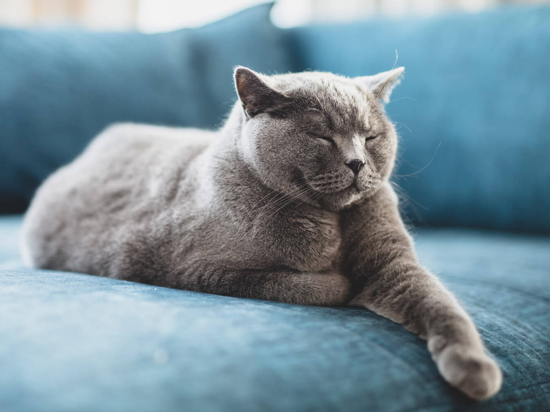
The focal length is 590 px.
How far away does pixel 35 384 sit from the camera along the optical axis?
519 millimetres

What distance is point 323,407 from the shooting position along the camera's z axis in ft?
1.90

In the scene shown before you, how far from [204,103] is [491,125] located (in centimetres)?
86

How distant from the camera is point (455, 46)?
5.84 ft

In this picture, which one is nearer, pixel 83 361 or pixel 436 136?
pixel 83 361

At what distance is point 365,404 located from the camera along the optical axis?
61 cm

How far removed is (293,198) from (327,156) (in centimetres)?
9

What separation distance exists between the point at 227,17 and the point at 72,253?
114 cm

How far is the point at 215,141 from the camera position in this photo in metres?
1.10

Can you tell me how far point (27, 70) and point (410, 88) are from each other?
3.68ft

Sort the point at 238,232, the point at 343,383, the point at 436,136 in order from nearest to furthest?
the point at 343,383 → the point at 238,232 → the point at 436,136

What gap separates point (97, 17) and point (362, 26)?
1116 millimetres

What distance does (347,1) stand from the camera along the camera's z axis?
9.69ft

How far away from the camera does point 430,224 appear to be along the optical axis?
1860 millimetres

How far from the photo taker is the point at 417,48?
1.80 metres

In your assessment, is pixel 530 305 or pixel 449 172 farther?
pixel 449 172

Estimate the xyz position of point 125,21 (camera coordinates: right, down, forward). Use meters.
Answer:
(-0.62, -0.77, 2.40)

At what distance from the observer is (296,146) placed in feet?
3.08

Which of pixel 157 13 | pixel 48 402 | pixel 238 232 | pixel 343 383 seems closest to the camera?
pixel 48 402

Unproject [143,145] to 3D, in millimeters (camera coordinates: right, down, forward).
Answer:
(-292, -136, 1288)

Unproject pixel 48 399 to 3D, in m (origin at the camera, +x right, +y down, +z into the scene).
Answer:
(-0.20, 0.17, 0.50)

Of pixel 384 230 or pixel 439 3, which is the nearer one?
pixel 384 230

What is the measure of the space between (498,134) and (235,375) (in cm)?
137
